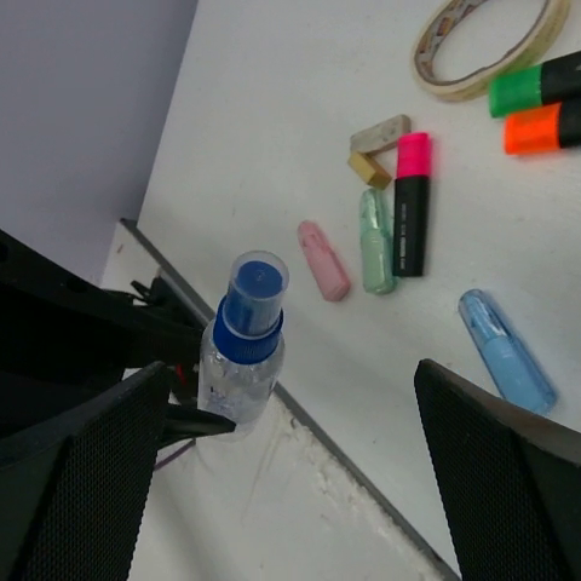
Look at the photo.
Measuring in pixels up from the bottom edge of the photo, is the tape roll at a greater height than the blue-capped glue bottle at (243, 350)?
yes
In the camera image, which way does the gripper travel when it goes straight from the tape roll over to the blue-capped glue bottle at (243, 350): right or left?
left
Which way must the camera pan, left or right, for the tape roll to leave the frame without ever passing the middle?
left
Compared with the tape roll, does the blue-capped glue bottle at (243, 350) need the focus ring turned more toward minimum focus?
yes
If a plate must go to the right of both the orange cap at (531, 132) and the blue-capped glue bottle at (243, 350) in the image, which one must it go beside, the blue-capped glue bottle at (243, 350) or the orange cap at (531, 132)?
the orange cap
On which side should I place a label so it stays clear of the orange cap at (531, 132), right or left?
left
